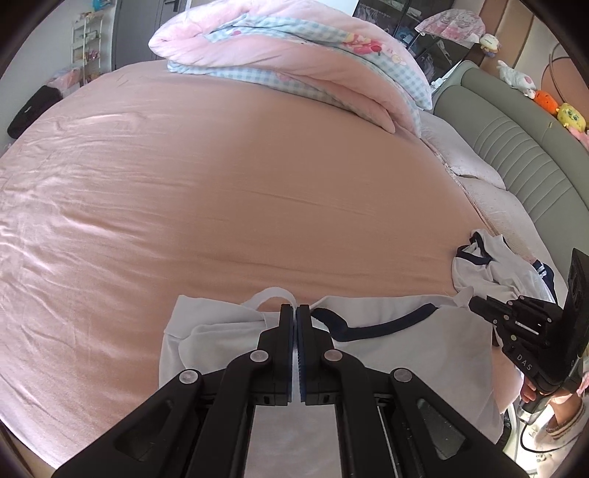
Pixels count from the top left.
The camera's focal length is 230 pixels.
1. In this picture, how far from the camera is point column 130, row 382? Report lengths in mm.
124 mm
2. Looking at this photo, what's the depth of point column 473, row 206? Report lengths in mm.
527 mm
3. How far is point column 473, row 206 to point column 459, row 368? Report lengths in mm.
587 mm
